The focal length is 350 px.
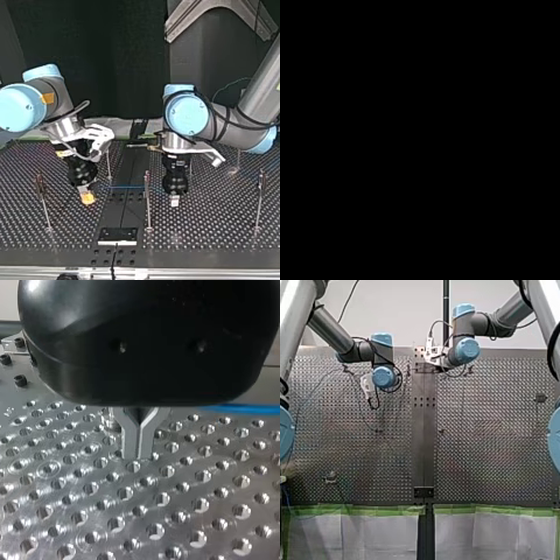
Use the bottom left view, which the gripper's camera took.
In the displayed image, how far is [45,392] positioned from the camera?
272 mm

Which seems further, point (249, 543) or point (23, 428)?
point (23, 428)

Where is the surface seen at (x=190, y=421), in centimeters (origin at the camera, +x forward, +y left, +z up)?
(23.7, -3.3, -0.1)

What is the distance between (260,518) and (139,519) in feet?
0.194

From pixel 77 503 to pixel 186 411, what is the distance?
100mm

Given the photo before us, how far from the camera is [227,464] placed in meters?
0.208

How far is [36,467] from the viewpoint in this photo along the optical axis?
21.2 centimetres

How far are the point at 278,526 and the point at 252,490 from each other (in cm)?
2.3

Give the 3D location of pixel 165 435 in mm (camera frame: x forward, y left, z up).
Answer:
(228, -16, -10)

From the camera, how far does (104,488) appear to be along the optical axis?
0.646ft

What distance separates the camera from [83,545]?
17.0cm

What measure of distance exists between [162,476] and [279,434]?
0.078 m

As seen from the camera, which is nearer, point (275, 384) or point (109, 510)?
point (109, 510)

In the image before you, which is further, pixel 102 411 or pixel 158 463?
pixel 102 411

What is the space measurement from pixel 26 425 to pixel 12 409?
2.5 centimetres

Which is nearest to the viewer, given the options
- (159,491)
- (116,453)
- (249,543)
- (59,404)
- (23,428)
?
(249,543)

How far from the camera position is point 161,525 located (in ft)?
0.583

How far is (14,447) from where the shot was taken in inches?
8.91

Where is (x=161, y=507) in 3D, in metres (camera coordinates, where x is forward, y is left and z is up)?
(0.186, -0.011, -0.046)

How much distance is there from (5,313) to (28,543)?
1.748 meters

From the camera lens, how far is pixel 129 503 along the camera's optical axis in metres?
0.188

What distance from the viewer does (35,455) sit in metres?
0.221

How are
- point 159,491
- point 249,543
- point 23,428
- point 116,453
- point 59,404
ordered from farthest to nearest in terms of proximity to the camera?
point 59,404 → point 23,428 → point 116,453 → point 159,491 → point 249,543
